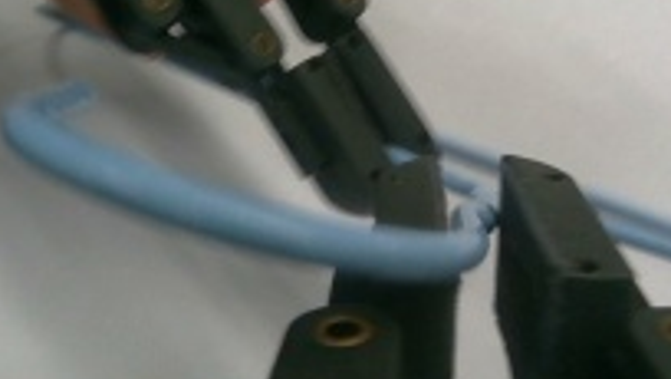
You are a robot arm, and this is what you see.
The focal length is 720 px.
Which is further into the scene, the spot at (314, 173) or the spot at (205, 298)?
the spot at (205, 298)
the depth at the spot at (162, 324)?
~214 millimetres
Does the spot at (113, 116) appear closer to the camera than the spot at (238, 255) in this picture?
no
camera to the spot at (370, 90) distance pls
~161 millimetres
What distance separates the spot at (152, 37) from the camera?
~149 millimetres
